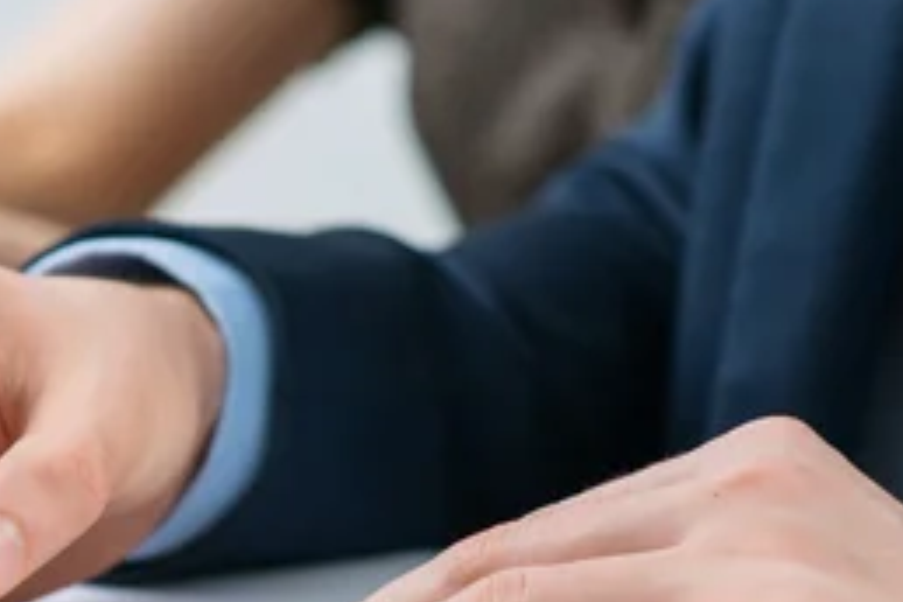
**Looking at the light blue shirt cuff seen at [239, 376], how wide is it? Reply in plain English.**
It measures about 0.07 m.

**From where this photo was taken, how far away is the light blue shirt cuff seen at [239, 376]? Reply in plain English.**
It's about 1.28 m away.

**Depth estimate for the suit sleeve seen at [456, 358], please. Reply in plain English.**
It's roughly 1.36 m from the lens.

